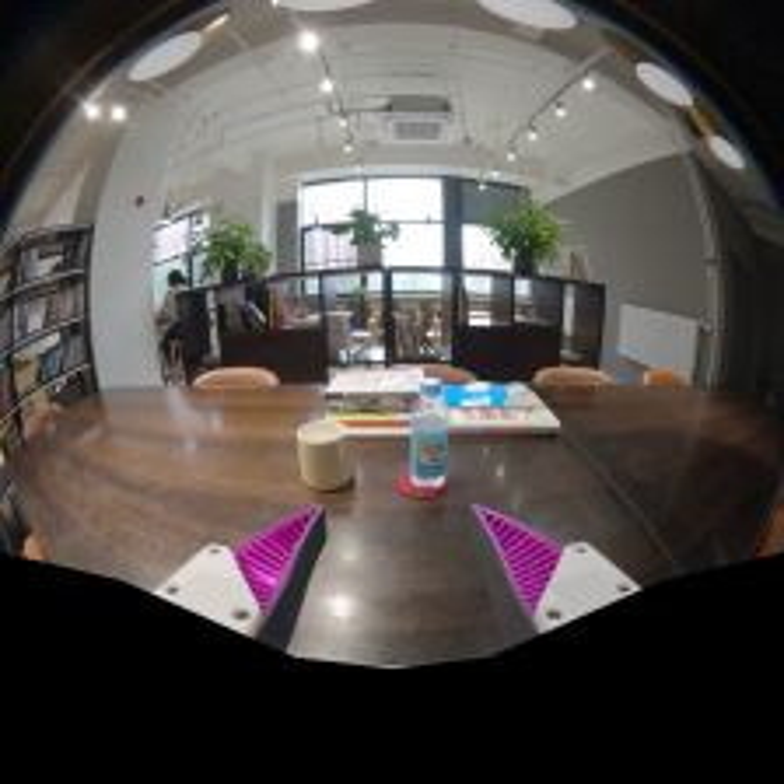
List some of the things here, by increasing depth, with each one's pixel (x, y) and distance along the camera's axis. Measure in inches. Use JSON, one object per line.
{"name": "clear plastic water bottle", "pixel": [428, 449], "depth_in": 17.7}
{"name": "beige cup", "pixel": [323, 449], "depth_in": 17.9}
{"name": "red coaster", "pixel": [404, 484], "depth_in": 19.1}
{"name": "book", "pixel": [488, 418], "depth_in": 26.1}
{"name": "book", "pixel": [348, 383], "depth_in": 30.3}
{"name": "book", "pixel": [477, 393], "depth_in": 31.6}
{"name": "orange chair", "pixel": [551, 376], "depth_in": 41.0}
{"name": "orange chair", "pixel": [225, 376], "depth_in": 42.6}
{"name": "green potted plant", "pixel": [229, 246], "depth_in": 64.7}
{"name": "green potted plant", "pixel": [530, 236], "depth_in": 65.2}
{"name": "green potted plant", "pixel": [365, 229], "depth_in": 69.4}
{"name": "black bookshelf", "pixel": [488, 323], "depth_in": 72.9}

